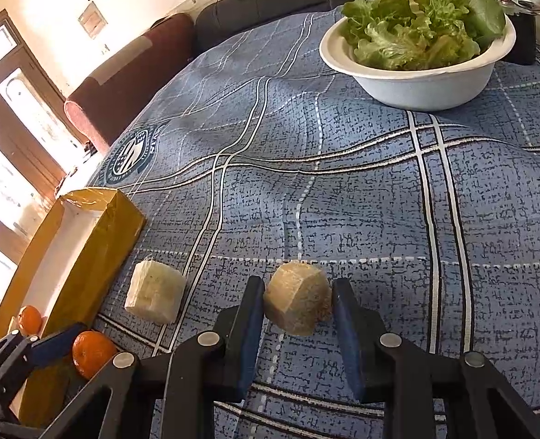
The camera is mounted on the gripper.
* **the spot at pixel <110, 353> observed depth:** 15 centimeters
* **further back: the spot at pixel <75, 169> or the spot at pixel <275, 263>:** the spot at pixel <75, 169>
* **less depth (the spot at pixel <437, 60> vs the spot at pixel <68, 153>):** the spot at pixel <437, 60>
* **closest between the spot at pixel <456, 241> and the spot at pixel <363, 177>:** the spot at pixel <456, 241>
